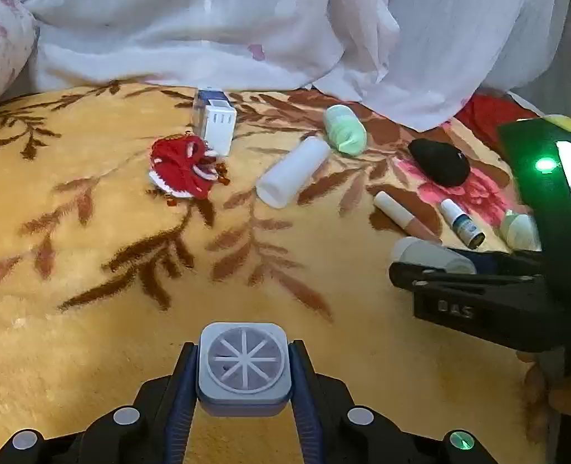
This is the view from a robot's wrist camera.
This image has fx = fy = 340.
From where this photo was taken, how far away is the spot at pixel (244, 112) in millimeters? Answer in JSON.
=> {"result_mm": 467}
Please tell me the depth of the spot at pixel (482, 227) as seen from the camera. (Unit: millimeters) Answer in JSON.
=> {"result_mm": 373}
Range to the spot at pixel (372, 403) in millimeters? Answer in JSON.
=> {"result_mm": 149}
What's the distance between the spot at pixel (6, 438) and the spot at pixel (62, 385) in millimeters? Answer in JSON.
=> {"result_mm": 41}
Tell me how far into the scene the spot at pixel (6, 438) sits, measured from the camera. (Unit: millimeters) Answer in JSON.
=> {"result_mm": 92}
How far is the spot at pixel (416, 452) from where the picture was taken in millimeters? Answer in JSON.
=> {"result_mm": 66}
